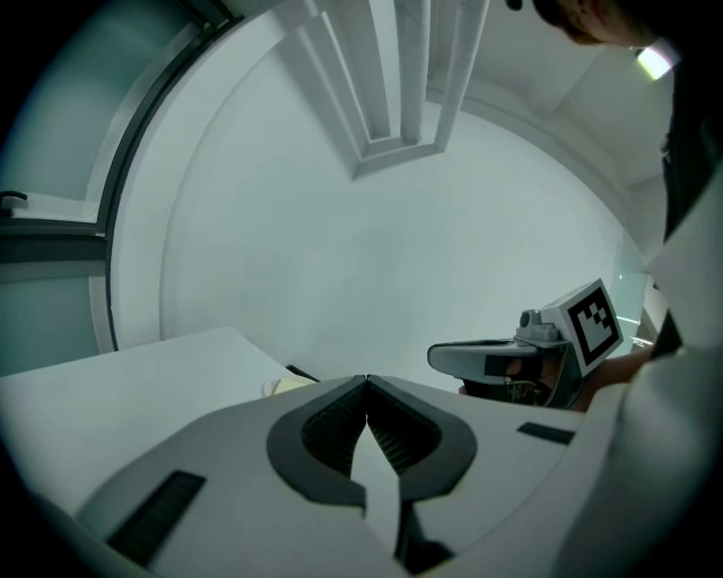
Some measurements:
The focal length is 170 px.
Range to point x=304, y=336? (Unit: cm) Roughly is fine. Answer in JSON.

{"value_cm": 120}

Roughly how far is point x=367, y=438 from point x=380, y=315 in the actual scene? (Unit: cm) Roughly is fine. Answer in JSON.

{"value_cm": 81}

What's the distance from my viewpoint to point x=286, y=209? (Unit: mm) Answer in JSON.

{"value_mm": 651}

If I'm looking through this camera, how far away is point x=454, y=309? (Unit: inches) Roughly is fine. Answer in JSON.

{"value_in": 38}

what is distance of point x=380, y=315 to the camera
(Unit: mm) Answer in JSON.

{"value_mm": 1075}

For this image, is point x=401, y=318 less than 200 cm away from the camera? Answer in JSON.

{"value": true}

